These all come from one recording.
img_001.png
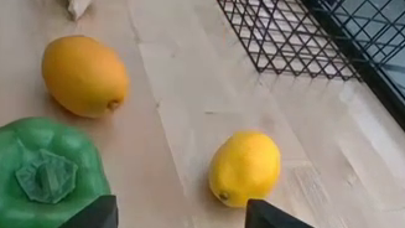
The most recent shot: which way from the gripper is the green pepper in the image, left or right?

Left.

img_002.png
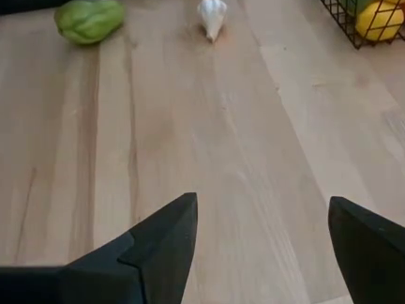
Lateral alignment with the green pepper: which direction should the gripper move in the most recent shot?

Left.

